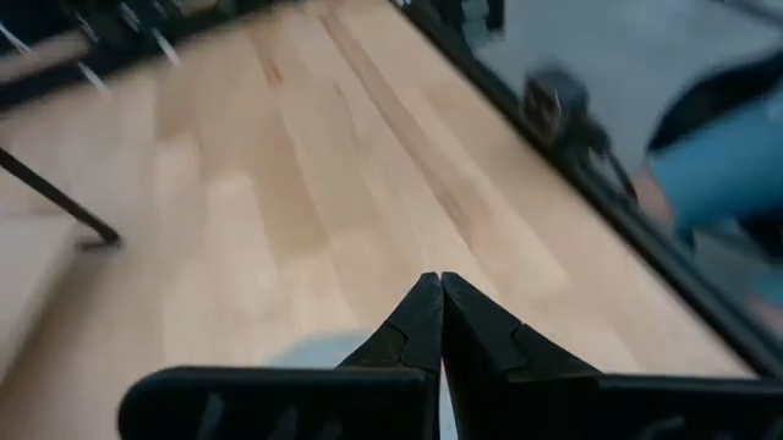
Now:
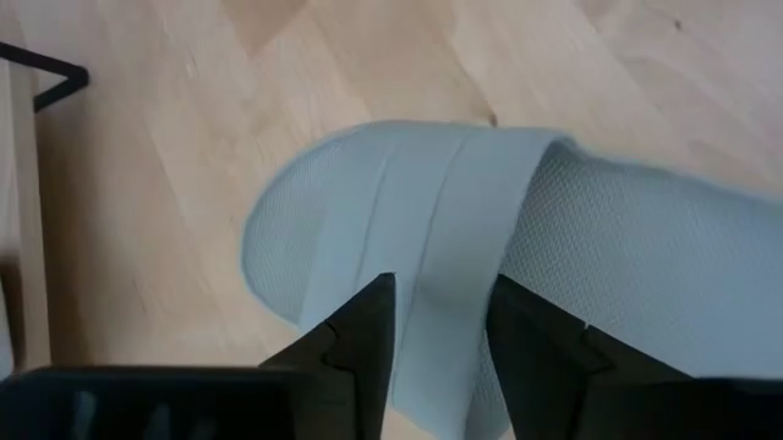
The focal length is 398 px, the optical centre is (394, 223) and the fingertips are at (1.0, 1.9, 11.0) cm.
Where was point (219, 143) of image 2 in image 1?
[225, 321]
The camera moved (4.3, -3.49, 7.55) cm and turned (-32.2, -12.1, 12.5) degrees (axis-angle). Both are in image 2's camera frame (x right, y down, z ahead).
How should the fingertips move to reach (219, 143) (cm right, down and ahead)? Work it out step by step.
Same point in image 1: (225, 321)
Lens distortion: small
Corrected for the turn = (225, 321) rotated by (32.2, 12.1, -12.5) degrees = (317, 117)
Parallax in x = 317 - 219 = 98 px
Pixels from centre = 317 - 394 = -77 px
Depth = (focal length * move right - pixels from centre * move ahead) / parallax = (398 * 4.3 - (-77) * 7.55) / 98 = (1711.4 - (-581.35)) / 98 = 2292.75 / 98 = 23.4 cm
Right of the camera = (x - centre x) * depth / focal length = (219 - 394) * 23.4 / 398 = -10.3 cm
Down from the camera = (y - centre y) * depth / focal length = (143 - 223) * 23.4 / 398 = -4.7 cm
From the fingertips = (right, down, depth) - fingertips = (-10.3, -4.7, 23.4) - (1.0, 1.9, 11.0) = (-11.3, -6.6, 12.4) cm
Would the fingertips close on that exact spot? no
